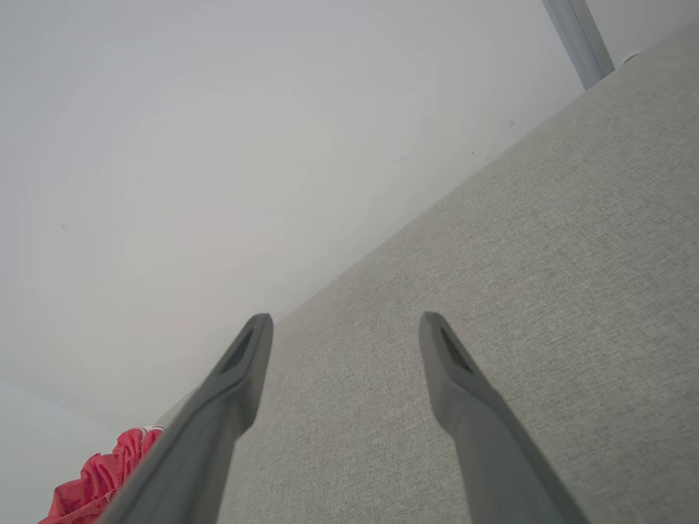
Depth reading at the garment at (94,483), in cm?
46.2 centimetres.
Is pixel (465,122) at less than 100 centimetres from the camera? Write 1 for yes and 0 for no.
1
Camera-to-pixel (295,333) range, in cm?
43.9 centimetres.
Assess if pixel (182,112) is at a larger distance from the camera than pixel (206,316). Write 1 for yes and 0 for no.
0
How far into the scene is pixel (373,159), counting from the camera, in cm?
56.4 centimetres.
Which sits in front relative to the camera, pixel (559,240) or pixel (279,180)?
Pixel (559,240).
